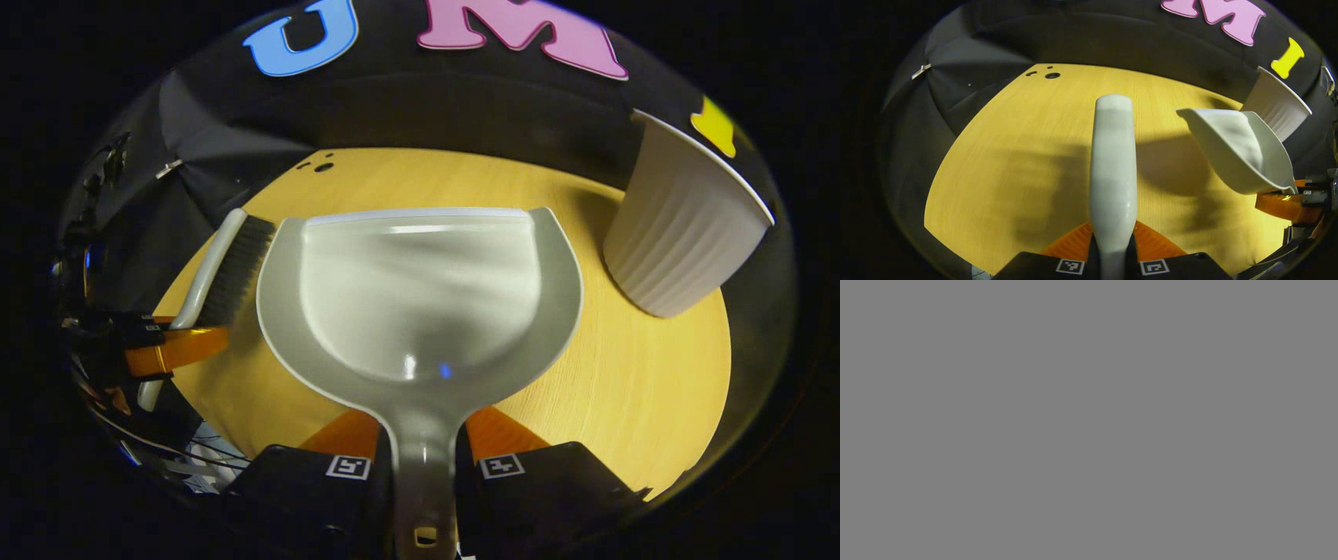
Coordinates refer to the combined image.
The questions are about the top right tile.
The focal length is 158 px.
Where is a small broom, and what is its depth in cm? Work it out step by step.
Pixel: (1112, 166)
Edges: (1089, 209), (1138, 209)
Size in the image = 1138 - 1089 = 49 px
Real size ≈ 3.4 cm
Distance = focal length · real size / size in the image = 158 · 3.4 / 49 = 11.0 cm
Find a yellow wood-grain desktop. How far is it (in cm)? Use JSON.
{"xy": [1017, 156], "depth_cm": 25.2}
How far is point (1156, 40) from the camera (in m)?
0.386
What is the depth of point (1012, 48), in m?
0.422
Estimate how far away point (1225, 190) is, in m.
0.241
